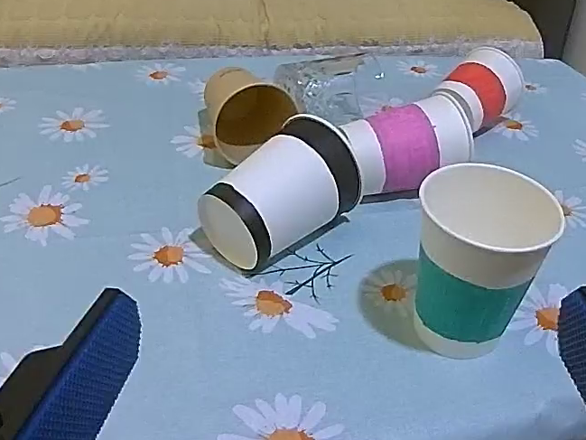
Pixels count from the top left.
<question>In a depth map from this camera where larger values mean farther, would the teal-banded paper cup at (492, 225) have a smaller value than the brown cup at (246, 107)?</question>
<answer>yes</answer>
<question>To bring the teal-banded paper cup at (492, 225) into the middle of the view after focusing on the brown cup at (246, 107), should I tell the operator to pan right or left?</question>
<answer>right</answer>
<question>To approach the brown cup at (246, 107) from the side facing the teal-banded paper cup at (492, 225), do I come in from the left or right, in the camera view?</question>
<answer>right</answer>
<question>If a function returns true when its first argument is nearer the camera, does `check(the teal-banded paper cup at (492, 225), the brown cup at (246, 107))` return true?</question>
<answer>yes</answer>
